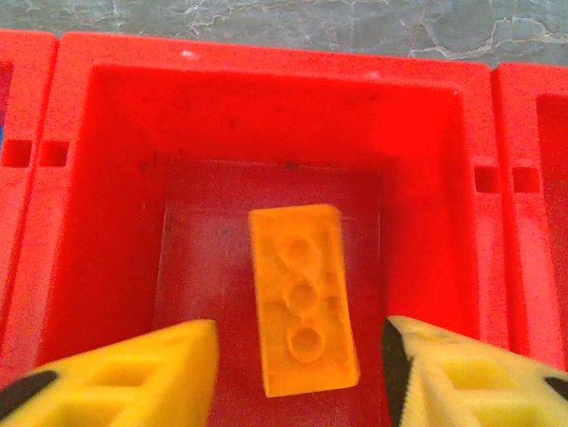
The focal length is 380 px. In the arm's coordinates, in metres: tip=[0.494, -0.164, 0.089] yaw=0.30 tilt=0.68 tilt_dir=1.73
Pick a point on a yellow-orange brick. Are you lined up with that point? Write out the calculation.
Yellow-orange brick: at (303, 298)
Going straight down, the gripper lands at: (289, 327)
Error right in the picture ~ 0.005 m
Error up in the picture ~ 0.009 m
Picture right, in the arm's axes = (cos(yaw), sin(yaw)) = (cos(0.30), sin(0.30)) = (0.955, 0.296)
Picture up, in the arm's axes = (-sin(yaw), cos(yaw)) = (-0.296, 0.955)
Move = error right * picture right + error up * picture up = 0.005 * (0.955, 0.296) + 0.009 * (-0.296, 0.955) = (0.002, 0.010) m
New position = tip + move = (0.494, -0.164) + (0.002, 0.010) = (0.496, -0.154) m
Length of the move = sqrt(0.002**2 + 0.010**2) = 0.010 m
Lined up (within 0.02 m)? 0.010 < 0.02, so yes
